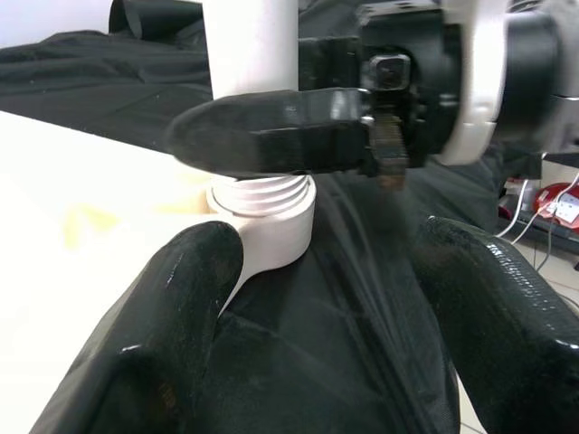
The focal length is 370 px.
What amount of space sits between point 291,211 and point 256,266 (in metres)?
0.03

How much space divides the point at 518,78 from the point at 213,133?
0.10 metres

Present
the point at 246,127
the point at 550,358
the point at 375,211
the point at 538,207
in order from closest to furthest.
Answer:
1. the point at 550,358
2. the point at 246,127
3. the point at 375,211
4. the point at 538,207

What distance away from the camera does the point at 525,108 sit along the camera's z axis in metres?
0.12

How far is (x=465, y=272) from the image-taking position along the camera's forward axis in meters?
0.07

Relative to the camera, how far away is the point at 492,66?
0.355 feet

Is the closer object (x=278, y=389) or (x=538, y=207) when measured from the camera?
(x=278, y=389)

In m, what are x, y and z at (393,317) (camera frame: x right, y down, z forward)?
(0.041, 0.041, 0.151)

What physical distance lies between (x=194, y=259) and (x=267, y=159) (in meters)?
0.04

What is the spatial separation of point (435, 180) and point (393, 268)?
80 millimetres

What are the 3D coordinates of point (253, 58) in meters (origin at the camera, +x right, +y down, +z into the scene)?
(-0.012, -0.050, 0.115)

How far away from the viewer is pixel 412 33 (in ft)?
0.37

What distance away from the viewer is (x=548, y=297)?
6.0 cm

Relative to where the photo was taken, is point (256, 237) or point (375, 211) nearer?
point (256, 237)

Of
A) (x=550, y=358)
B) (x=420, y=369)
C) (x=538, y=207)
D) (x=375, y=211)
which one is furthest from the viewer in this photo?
(x=538, y=207)

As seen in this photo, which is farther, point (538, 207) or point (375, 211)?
point (538, 207)

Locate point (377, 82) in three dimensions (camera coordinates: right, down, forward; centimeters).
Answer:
(2.7, -4.2, 11.5)

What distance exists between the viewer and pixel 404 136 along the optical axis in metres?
0.13

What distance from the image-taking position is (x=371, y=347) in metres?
0.14

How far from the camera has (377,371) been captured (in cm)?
13.5

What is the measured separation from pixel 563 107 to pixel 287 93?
0.09 m

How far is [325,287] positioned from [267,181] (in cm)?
5.6

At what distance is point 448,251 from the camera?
0.08m
